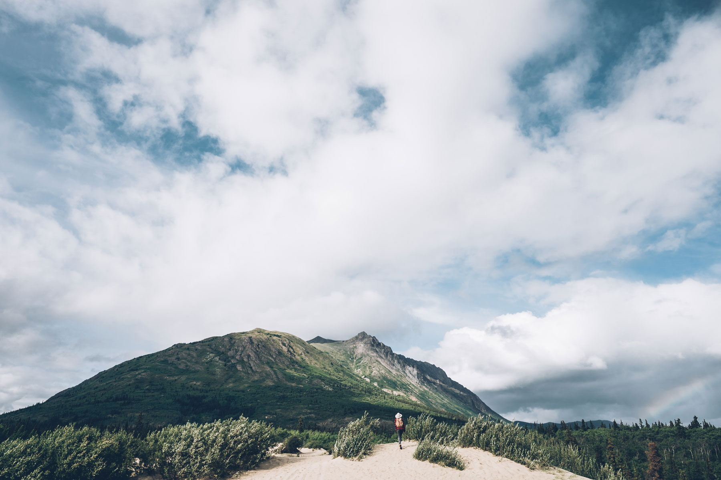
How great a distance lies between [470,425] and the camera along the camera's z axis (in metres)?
25.2

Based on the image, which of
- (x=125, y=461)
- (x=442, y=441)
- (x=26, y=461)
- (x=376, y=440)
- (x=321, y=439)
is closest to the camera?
(x=26, y=461)

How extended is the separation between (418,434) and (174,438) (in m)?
16.7

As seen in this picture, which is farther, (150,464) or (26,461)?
(150,464)

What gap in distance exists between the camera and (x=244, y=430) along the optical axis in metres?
22.1

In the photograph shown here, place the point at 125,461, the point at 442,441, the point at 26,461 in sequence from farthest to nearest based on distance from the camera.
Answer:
1. the point at 442,441
2. the point at 125,461
3. the point at 26,461

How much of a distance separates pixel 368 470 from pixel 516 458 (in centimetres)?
956

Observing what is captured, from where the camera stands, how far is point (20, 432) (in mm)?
22266

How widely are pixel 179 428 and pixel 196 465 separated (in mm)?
4474

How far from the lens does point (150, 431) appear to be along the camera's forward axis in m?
32.8

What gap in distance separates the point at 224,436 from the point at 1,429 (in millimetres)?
15695

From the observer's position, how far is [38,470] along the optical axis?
1594cm

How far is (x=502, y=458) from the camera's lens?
2125cm

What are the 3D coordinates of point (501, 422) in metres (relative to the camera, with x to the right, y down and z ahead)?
(10.84, 14.08, 26.38)

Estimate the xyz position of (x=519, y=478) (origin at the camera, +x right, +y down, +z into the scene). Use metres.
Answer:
(8.47, 12.66, 18.22)

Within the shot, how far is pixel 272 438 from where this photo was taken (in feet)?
85.0

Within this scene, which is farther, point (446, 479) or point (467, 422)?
point (467, 422)

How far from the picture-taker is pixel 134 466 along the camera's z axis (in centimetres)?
1989

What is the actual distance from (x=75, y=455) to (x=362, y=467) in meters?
14.7

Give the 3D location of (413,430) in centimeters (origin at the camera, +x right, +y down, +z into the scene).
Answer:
(410, 1470, 2644)

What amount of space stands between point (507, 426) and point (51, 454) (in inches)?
1090

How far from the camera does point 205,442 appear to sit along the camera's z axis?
20.4 metres
